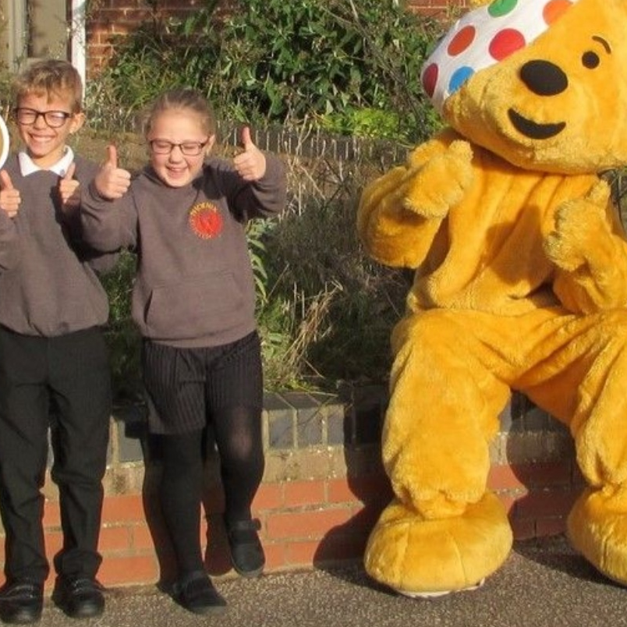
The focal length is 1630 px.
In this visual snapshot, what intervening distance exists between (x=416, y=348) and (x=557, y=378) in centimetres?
42

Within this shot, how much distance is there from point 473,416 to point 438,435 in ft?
0.39

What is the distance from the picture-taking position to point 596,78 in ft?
15.0

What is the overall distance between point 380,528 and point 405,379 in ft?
1.39

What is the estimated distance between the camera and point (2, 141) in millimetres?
4099

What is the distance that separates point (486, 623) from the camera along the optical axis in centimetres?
443

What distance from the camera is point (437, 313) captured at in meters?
4.64

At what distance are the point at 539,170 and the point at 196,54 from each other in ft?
21.6

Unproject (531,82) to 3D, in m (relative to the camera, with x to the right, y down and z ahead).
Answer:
(0.60, -0.64, 4.51)

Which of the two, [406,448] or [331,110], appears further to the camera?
[331,110]

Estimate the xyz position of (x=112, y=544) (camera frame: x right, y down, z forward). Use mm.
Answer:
(-577, 664, 4688)

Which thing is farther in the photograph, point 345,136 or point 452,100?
point 345,136

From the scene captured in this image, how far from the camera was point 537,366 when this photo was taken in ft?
15.2

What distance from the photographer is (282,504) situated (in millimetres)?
4837

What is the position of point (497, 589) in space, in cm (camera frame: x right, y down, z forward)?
(53, 79, 468)

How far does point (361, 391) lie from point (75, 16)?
25.4 feet

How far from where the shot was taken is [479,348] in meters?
4.63

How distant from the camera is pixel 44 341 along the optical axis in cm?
437

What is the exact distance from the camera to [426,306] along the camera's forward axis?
4761 mm

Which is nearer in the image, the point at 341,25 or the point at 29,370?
the point at 29,370

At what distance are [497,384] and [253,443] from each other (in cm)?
74
